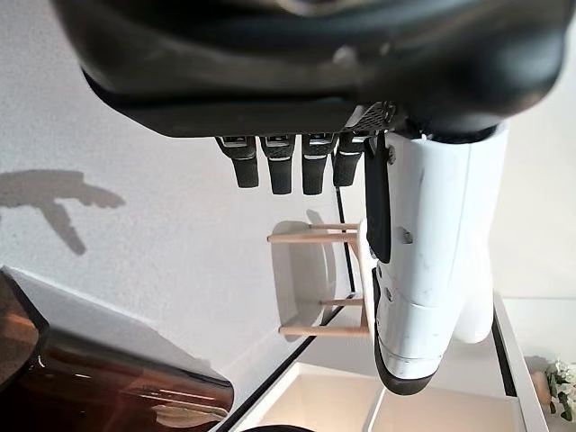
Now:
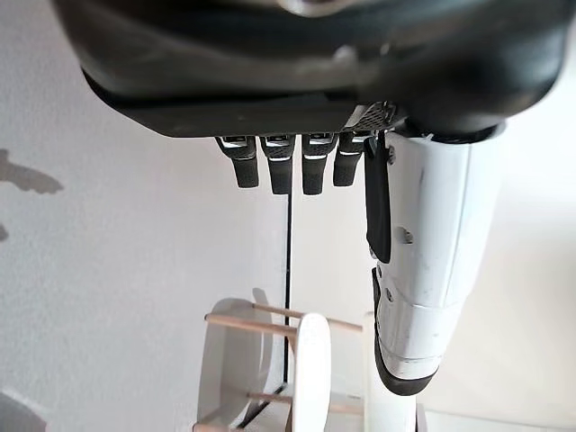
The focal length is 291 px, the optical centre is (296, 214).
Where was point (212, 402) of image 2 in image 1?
[291, 309]
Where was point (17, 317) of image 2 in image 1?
[108, 249]
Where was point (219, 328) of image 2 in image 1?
[282, 246]
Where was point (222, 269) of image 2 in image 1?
[273, 194]
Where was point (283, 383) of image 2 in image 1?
[351, 292]
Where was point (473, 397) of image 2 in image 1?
[552, 277]
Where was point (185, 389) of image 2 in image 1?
[265, 299]
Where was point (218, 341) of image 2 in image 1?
[284, 259]
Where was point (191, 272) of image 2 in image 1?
[244, 199]
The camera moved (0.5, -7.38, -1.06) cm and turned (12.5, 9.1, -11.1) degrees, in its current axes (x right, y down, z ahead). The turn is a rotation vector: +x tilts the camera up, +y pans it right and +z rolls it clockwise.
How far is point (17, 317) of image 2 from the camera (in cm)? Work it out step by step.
In image 1: (108, 249)
Lens distortion: small
Without the rotation = (108, 249) rotated by (-12.5, -9.1, 11.1) degrees = (14, 276)
Shift in y = 276 - 317 = -41 px
Pixels from centre = 276 - 214 = 62 px
Depth = (focal length × move down - pixels from centre × move ahead) / shift = (291 × (-7.38) - 62 × (-1.06)) / (-41) = (-2147.58 - (-65.72)) / (-41) = -2081.86 / (-41) = 50.8 cm
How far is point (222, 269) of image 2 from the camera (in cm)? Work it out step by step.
In image 1: (273, 194)
Lens distortion: small
Without the rotation = (273, 194) rotated by (-12.5, -9.1, 11.1) degrees = (223, 249)
Shift in y = 249 - 269 = -20 px
Pixels from centre = 249 - 214 = 35 px
Depth = (focal length × move down - pixels from centre × move ahead) / shift = (291 × (-7.38) - 35 × (-1.06)) / (-20) = (-2147.58 - (-37.1)) / (-20) = -2110.48 / (-20) = 105.5 cm
